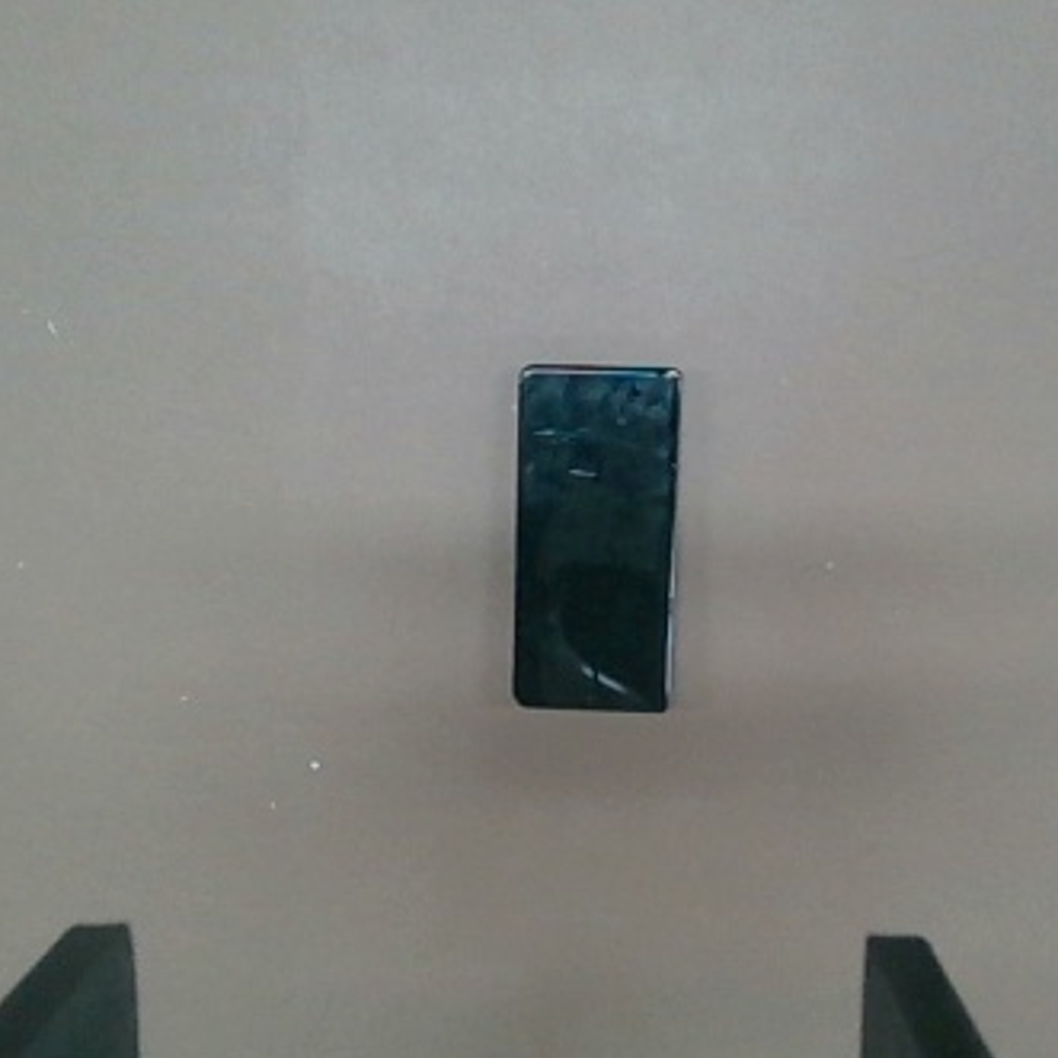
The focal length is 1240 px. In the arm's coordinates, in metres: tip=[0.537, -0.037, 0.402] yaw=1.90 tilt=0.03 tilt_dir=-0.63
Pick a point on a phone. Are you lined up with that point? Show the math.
Phone: pixel (596, 474)
Going straight down, the gripper lands at: (580, 530)
Error right in the image: about 0.007 m
Error up in the image: about 0.025 m
Image right, in the arm's axes = (cos(yaw), sin(yaw)) = (cos(1.90), sin(1.90)) = (-0.323, 0.946)
Image up, in the arm's axes = (-sin(yaw), cos(yaw)) = (-0.946, -0.323)
Move = error right * image right + error up * image up = 0.007 * (-0.323, 0.946) + 0.025 * (-0.946, -0.323) = (-0.026, -0.001) m
New position = tip + move = (0.537, -0.037) + (-0.026, -0.001) = (0.511, -0.038) m
Distance to move = sqrt((-0.026)^2 + (-0.001)^2) = 0.026 m
Lined up (within 0.02 m)? 0.026 >= 0.02, so no
